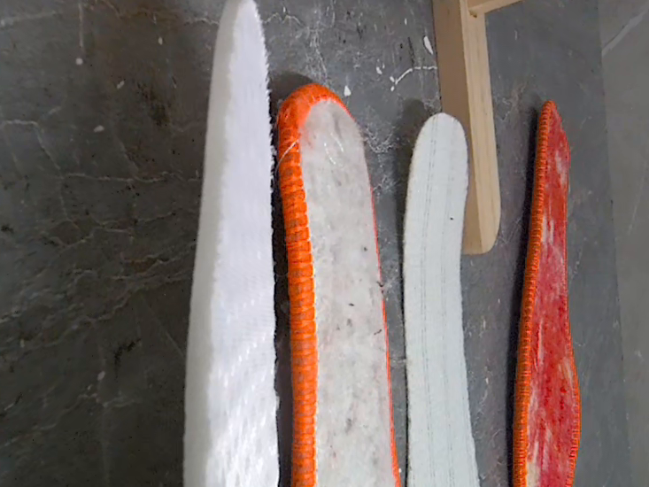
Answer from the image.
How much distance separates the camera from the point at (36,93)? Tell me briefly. About 10.7 cm from the camera.
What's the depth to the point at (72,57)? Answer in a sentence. That's 11.4 cm.
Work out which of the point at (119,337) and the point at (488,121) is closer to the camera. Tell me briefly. The point at (119,337).
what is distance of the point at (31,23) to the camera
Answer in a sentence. Its depth is about 10.7 cm.
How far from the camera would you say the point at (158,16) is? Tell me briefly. Around 13.6 cm.
